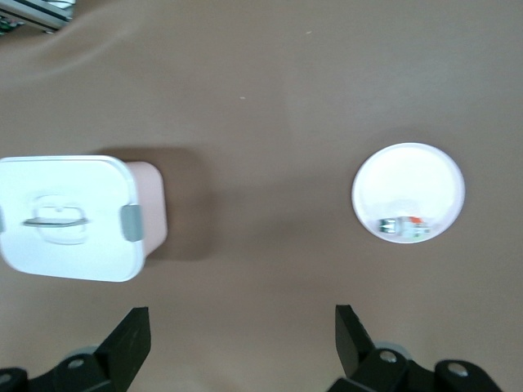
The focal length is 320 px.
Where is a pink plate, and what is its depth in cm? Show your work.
Position in the image: (409, 193)
Opposite edges: (351, 193), (464, 193)
Size in pixels = 464 - 351 = 113 px
True size: about 19.1 cm
Distance = focal length * true size / size in pixels = 320 * 19.1 / 113 = 54.1 cm
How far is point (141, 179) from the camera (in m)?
0.596
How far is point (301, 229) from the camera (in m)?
0.643
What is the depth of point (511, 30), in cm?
49.5
